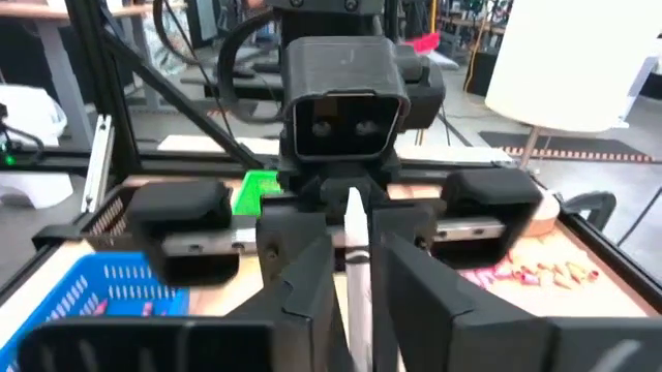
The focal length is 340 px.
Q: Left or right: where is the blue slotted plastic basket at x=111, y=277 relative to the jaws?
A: left
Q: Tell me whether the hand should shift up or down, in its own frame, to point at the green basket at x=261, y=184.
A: down
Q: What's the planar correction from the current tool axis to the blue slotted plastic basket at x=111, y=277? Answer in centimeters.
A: left 23.5 cm, down 15.0 cm
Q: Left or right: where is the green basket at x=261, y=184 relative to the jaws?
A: left
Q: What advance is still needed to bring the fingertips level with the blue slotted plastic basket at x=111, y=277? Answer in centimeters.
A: about 19.1 cm
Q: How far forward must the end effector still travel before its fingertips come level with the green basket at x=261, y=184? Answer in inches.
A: about 14.4 in
